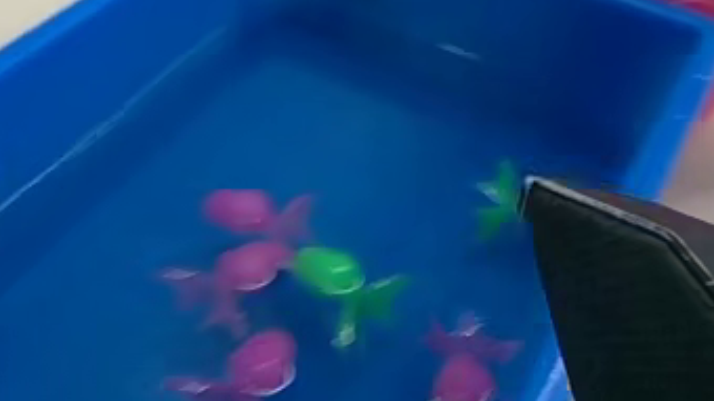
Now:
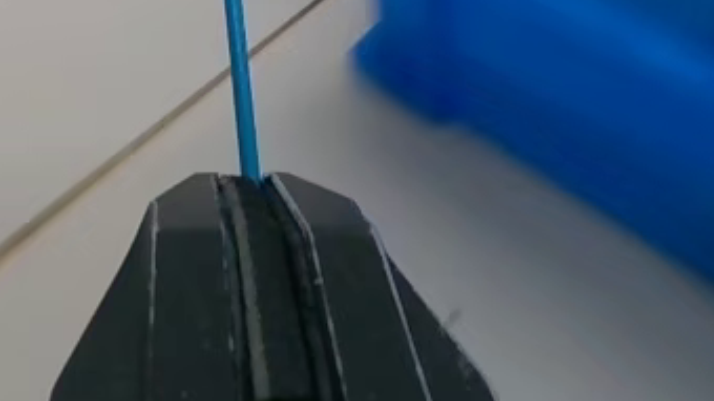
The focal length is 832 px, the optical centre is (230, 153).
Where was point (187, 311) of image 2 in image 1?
on the gripper
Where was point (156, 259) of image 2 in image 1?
on the gripper
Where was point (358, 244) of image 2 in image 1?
on the gripper
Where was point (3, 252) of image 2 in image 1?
out of view
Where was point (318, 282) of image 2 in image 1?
on the gripper
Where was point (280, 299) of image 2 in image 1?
on the gripper
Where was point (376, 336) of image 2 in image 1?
on the gripper
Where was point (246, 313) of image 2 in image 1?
on the gripper
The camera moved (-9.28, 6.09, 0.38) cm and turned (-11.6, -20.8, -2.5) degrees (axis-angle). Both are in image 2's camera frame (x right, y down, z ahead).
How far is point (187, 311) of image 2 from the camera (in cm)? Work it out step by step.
Same point in image 1: it moves with the camera, so can't triangulate
Depth: about 6.5 cm
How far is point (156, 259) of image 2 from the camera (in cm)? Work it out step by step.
Same point in image 1: it moves with the camera, so can't triangulate
Depth: about 7.0 cm
